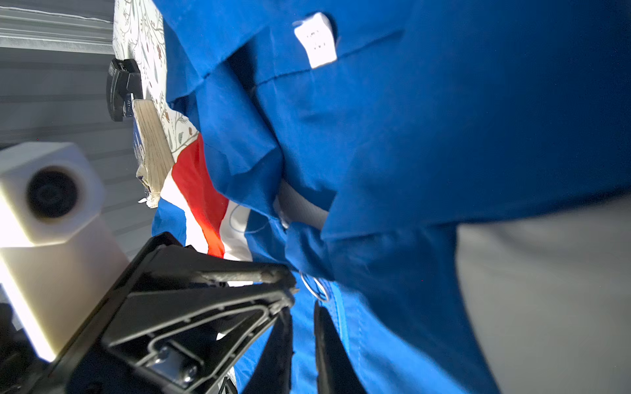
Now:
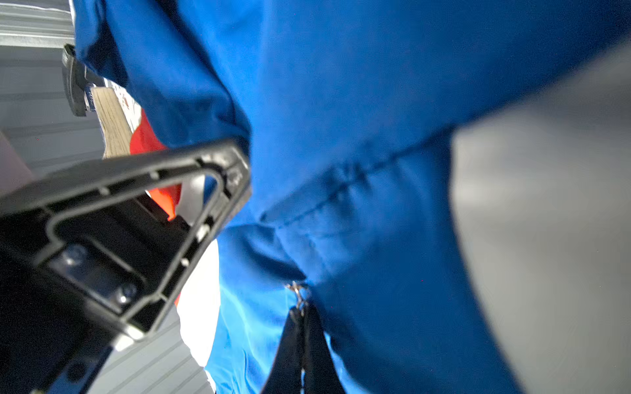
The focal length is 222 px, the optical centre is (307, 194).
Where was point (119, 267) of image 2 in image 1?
moved
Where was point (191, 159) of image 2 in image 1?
moved
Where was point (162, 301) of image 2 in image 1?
moved
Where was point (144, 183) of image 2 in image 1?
moved
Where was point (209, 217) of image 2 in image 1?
moved
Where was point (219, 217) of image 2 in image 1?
moved
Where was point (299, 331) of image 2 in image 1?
moved
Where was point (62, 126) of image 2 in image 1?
[95, 126]
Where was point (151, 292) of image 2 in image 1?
moved
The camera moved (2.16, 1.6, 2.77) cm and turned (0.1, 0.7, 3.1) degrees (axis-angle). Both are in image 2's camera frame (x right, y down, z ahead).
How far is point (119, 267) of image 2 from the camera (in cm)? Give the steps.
Match in image 1: it moved, so can't triangulate
Depth by eye ≈ 7.3 cm
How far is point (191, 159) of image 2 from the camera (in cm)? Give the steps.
Match in image 1: it moved, so can't triangulate
Depth by eye ≈ 6.7 cm
